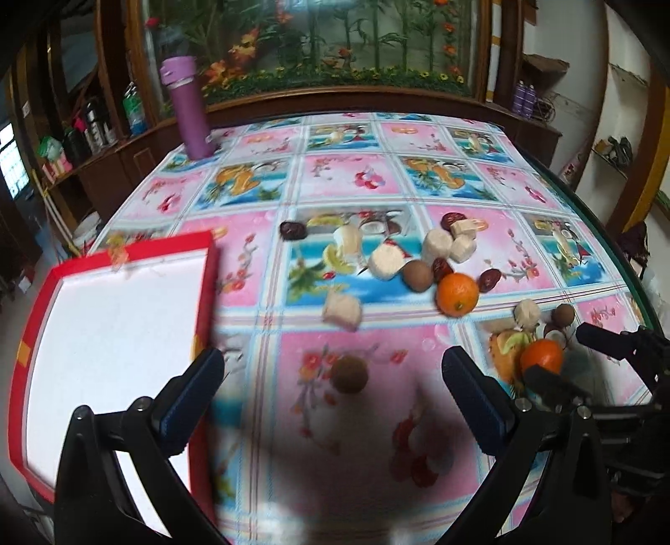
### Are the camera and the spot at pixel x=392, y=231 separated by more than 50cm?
No

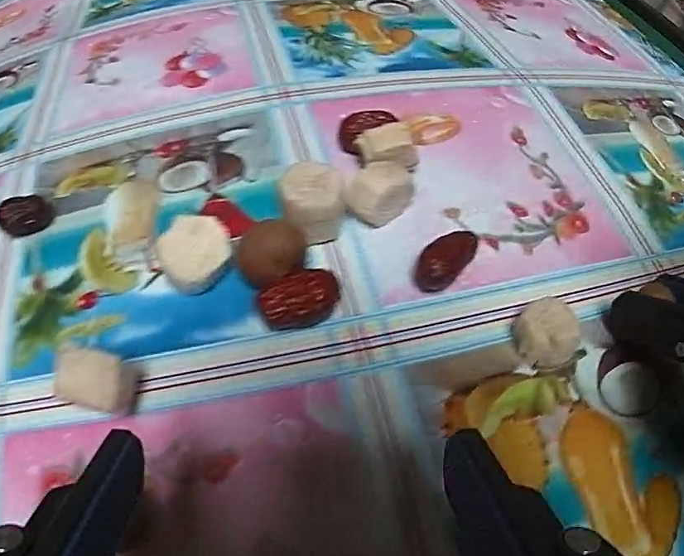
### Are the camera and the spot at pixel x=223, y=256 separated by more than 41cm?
No

